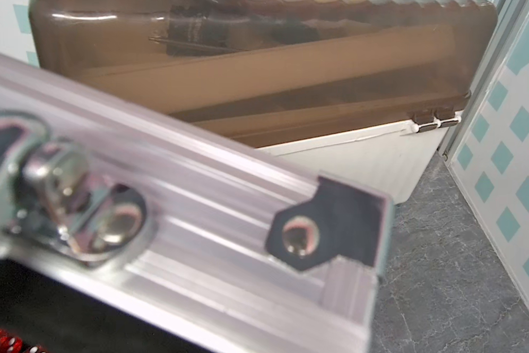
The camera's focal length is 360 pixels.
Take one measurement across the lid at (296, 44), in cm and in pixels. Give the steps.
Actual size ≈ 30.5 cm
Endpoints: (30, 12), (476, 66)
Size in the image = √((476 − 30)² + (66 − 12)²) = 449 px
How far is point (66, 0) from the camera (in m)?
0.159
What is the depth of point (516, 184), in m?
0.436
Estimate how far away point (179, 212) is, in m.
0.082
